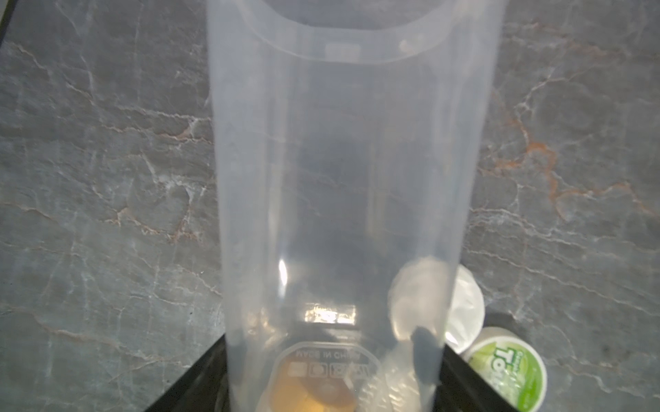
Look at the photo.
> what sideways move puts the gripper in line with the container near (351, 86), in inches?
0.5 right
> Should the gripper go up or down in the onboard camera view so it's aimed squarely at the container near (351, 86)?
up
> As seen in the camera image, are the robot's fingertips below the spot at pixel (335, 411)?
no
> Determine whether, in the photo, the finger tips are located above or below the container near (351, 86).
below
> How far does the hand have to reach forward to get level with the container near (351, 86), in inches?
2.6
